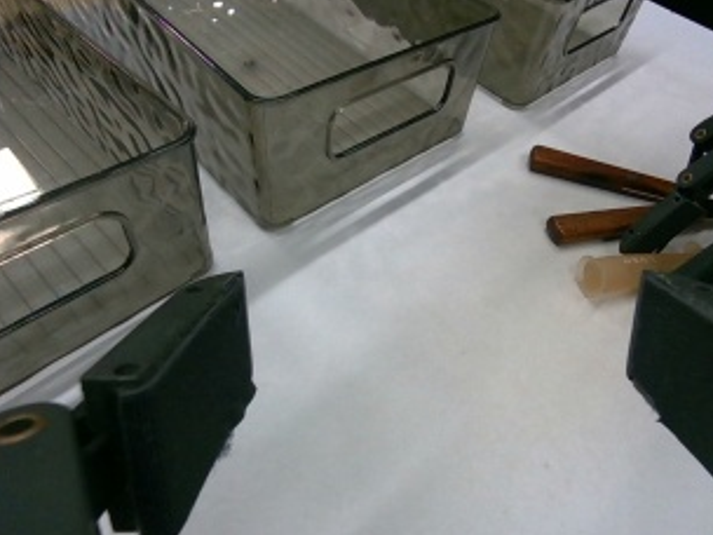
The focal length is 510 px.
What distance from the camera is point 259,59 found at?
1.141 ft

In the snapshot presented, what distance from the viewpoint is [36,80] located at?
0.302 m

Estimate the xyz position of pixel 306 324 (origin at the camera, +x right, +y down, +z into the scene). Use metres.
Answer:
(-0.021, 0.025, 0.225)

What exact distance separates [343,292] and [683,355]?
16.9cm

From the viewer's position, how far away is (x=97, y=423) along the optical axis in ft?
0.221

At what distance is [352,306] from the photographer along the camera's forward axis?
23.4cm

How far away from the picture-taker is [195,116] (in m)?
0.250

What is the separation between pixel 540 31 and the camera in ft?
0.979

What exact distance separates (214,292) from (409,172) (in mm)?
219

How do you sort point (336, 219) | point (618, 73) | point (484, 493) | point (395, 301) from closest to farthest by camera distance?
point (484, 493)
point (395, 301)
point (336, 219)
point (618, 73)

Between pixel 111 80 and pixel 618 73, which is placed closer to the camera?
pixel 111 80

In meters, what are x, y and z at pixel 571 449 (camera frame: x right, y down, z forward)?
(0.086, 0.073, 0.198)

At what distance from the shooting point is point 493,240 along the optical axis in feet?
0.868

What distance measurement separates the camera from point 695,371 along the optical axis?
77mm

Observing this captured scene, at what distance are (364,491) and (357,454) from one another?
14mm

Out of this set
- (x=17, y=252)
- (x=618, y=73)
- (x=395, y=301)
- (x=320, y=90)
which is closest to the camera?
(x=17, y=252)

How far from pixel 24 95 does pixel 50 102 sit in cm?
1.6

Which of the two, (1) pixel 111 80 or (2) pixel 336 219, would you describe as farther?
(2) pixel 336 219

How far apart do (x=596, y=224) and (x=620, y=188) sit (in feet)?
0.152

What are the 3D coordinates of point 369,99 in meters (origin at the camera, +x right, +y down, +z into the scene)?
(0.009, -0.108, 0.328)

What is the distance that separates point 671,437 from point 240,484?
174 millimetres

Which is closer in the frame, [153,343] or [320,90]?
[153,343]

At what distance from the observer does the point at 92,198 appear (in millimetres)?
167
